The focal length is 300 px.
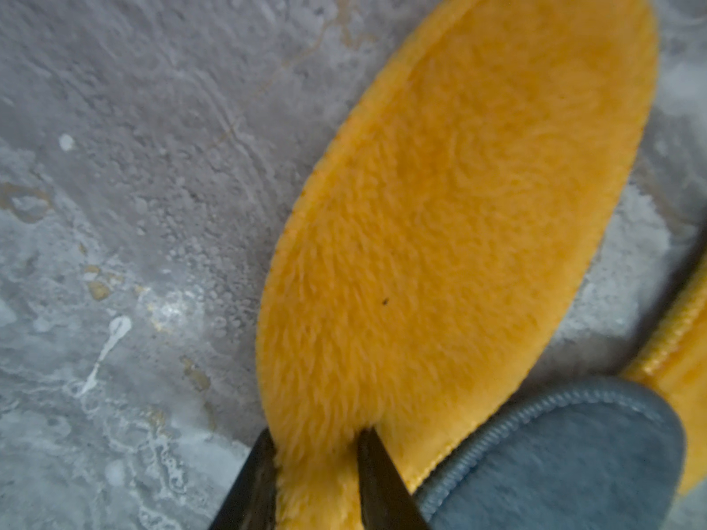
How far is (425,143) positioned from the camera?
7.4 cm

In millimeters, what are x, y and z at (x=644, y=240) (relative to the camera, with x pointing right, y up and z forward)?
(80, 6, 93)

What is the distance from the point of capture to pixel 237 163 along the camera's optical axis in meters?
0.067

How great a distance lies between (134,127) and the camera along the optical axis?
0.061 metres

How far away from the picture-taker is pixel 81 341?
7.1cm

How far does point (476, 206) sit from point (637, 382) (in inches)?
2.91

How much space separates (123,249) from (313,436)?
0.068 meters

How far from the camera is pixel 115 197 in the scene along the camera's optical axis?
64mm

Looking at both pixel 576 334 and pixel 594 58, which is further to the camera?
pixel 576 334

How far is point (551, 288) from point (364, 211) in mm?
59

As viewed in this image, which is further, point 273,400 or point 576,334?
point 576,334

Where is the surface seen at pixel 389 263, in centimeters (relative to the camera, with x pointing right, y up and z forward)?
(0.9, 0.0, 7.9)

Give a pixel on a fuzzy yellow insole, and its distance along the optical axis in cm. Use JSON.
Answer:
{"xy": [454, 206], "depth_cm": 7.9}

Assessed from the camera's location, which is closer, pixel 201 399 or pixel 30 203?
pixel 30 203

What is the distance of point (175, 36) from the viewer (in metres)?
0.058

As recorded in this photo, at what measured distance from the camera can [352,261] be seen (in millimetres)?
77

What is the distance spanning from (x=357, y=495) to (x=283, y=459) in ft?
0.089

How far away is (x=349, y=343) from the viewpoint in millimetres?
81
